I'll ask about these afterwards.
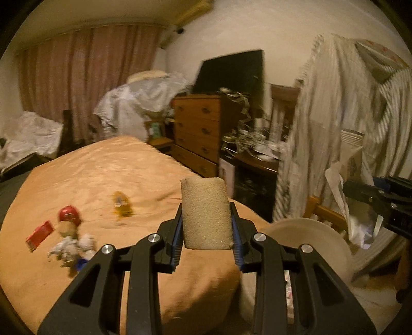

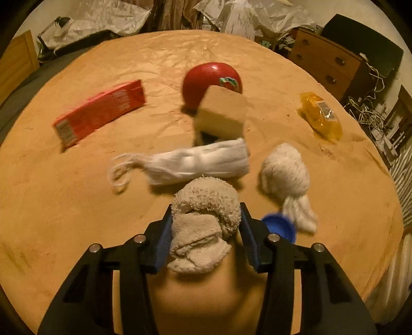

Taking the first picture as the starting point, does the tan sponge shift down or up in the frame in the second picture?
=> Up.
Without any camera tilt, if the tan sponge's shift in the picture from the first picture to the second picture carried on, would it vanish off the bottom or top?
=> Top.
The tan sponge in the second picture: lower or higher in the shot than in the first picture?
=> Higher.
